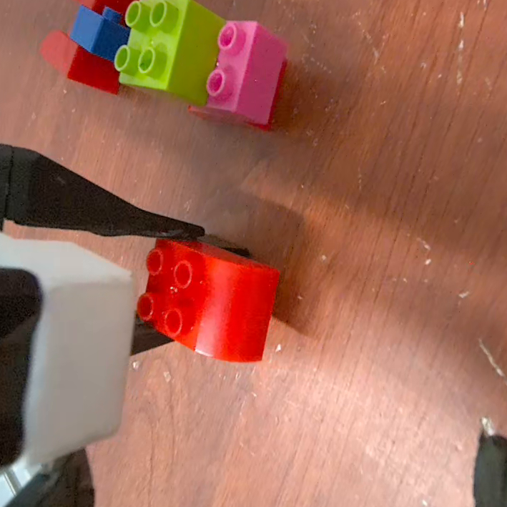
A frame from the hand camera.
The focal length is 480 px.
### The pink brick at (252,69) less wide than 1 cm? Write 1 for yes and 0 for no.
0

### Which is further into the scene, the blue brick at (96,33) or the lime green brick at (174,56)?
blue brick

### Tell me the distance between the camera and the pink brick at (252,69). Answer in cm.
17.5

